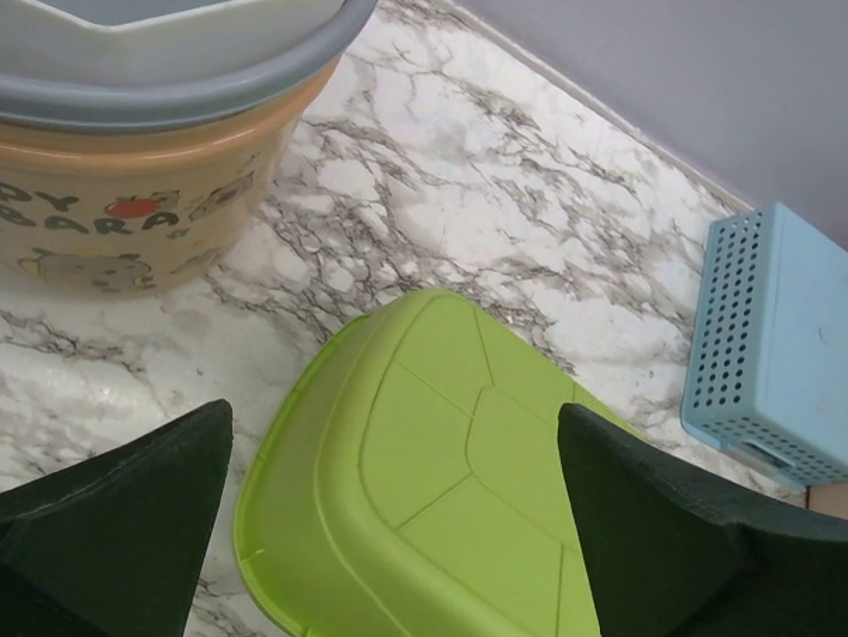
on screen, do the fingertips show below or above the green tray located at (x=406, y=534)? above
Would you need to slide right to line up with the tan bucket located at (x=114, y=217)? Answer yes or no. no
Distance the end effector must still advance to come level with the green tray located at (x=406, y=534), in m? 0.021
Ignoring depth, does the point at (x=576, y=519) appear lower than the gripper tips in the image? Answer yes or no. yes
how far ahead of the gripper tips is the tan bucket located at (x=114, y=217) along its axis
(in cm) 12.3
